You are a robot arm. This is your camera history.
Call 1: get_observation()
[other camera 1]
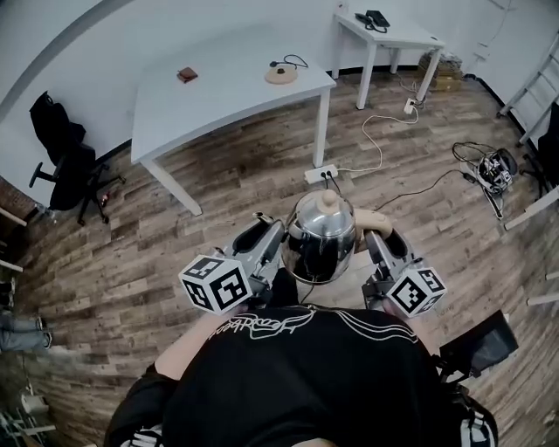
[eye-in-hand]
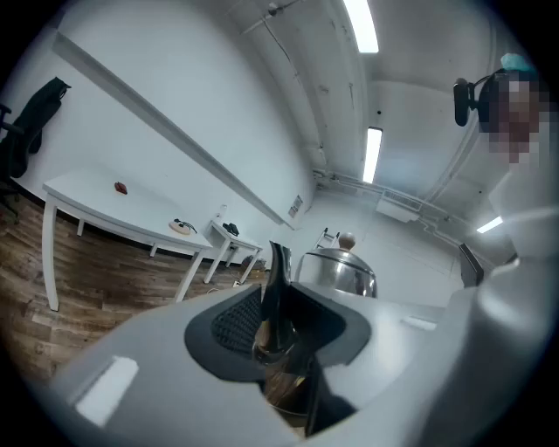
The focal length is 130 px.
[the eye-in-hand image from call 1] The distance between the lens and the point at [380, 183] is 2.66 m.
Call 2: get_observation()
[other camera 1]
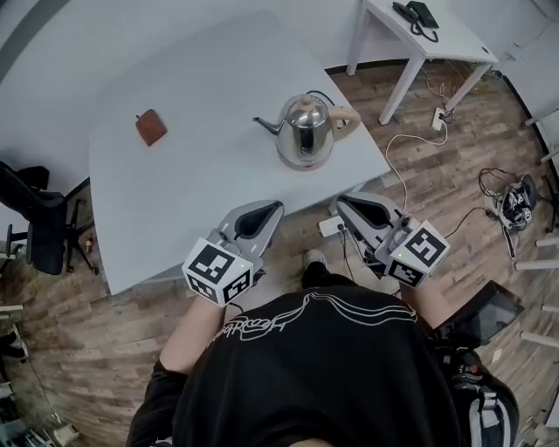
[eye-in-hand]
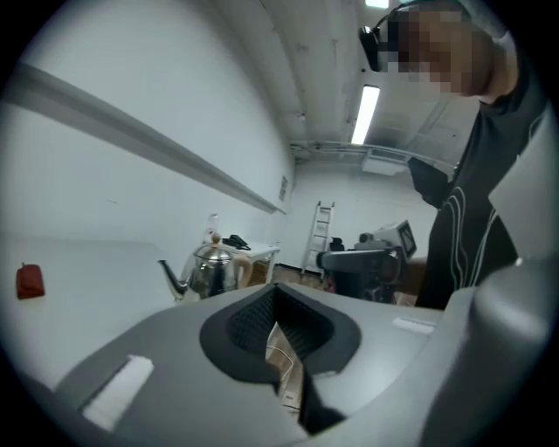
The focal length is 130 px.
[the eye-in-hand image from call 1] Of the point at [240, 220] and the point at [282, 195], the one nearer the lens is the point at [240, 220].
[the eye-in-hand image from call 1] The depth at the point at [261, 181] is 2.19 m.
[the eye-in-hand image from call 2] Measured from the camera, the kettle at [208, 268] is 0.24 m away.
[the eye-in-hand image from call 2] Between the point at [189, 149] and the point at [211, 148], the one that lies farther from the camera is the point at [211, 148].
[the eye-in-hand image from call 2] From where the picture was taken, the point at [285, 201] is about 3.30 m away.
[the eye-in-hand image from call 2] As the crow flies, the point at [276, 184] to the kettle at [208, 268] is 2.48 m.
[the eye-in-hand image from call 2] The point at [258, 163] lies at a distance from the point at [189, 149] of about 1.09 m.
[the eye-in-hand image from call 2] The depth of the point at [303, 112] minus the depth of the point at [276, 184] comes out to -0.77 m.
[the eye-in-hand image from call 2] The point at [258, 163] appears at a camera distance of 1.80 m.
